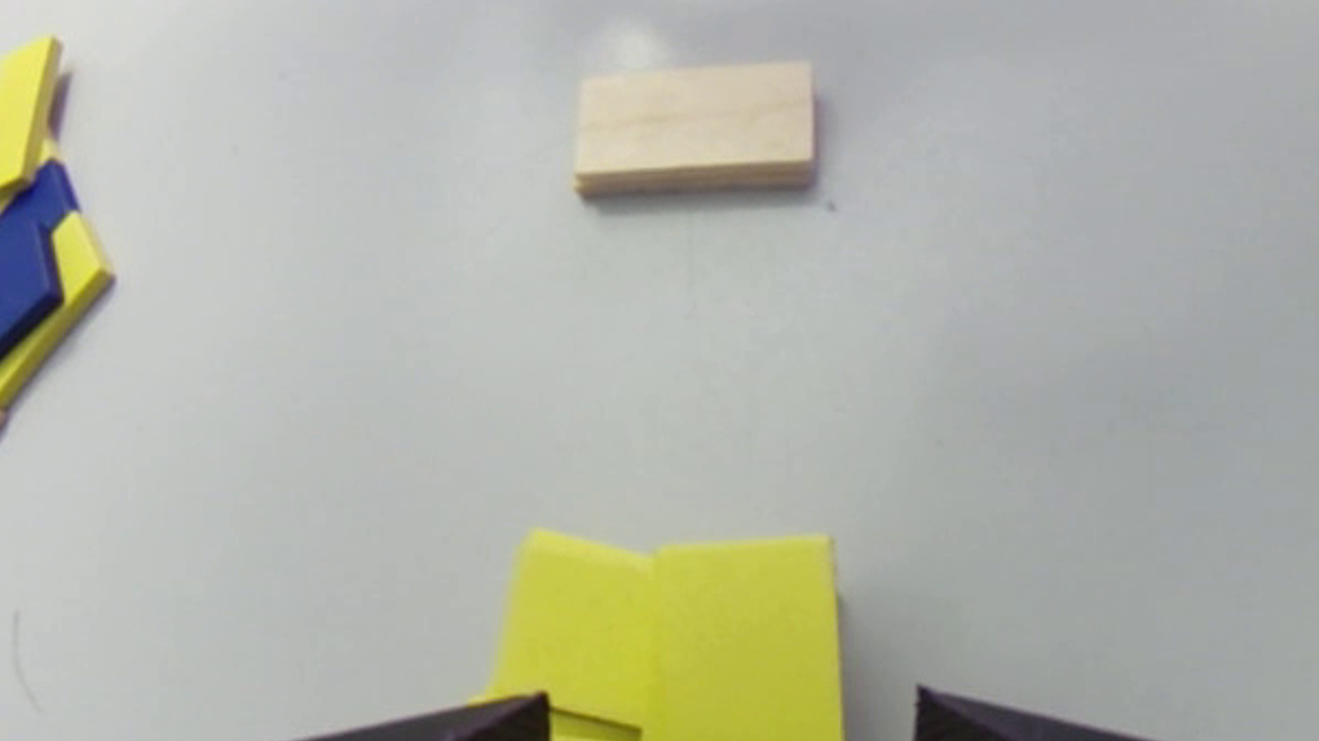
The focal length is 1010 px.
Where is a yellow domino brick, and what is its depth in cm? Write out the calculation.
Position in the image: (742, 733)
Endpoints: (645, 721), (841, 712)
Size in the image = √((841 − 645)² + (721 − 712)²) = 196 px
Actual size ≈ 2.4 cm
Distance = focal length × actual size ÷ size in the image = 1010 × 2.4 ÷ 196 = 12.4 cm
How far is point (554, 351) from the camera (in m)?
0.162
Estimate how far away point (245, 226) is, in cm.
17.8
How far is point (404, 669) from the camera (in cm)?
15.6
